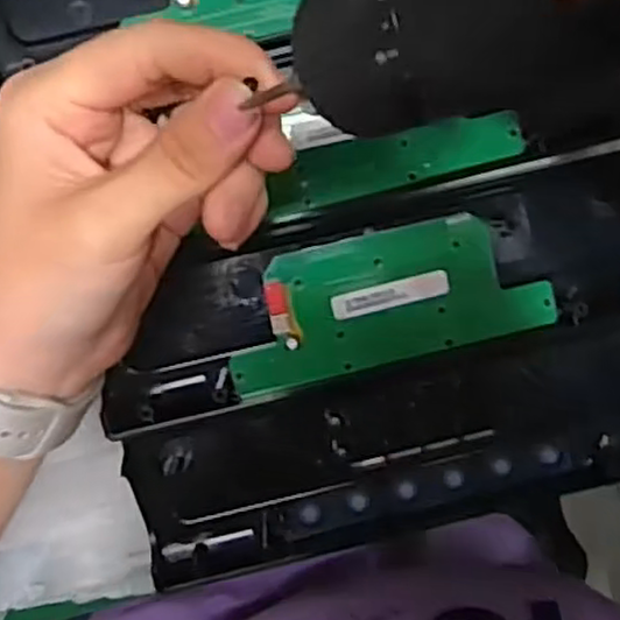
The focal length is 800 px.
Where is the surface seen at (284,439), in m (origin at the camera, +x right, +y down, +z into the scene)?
(-0.011, 0.056, 0.349)

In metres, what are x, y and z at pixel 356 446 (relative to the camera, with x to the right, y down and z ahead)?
(0.020, 0.060, 0.350)

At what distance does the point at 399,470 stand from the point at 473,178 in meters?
0.130

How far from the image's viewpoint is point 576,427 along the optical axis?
35.8cm

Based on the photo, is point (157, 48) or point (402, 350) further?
point (402, 350)

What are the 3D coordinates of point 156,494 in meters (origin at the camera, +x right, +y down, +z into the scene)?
(-0.065, 0.078, 0.342)

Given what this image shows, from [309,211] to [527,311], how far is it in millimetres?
101

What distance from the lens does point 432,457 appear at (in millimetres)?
352

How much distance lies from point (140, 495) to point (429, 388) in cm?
13.2

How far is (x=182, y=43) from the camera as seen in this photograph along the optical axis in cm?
22.4

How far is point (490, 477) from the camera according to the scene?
0.353m

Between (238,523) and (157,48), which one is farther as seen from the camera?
(238,523)

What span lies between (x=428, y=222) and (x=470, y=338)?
0.052 m

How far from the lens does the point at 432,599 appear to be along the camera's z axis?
1.081ft

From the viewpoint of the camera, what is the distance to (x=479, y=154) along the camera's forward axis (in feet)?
1.094

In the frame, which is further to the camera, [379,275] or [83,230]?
[379,275]

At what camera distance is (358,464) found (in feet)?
1.160

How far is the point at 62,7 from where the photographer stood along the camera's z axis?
1.066 ft

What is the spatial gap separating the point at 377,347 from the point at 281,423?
0.054m

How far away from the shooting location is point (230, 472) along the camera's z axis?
0.348 m

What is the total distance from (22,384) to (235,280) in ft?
0.382
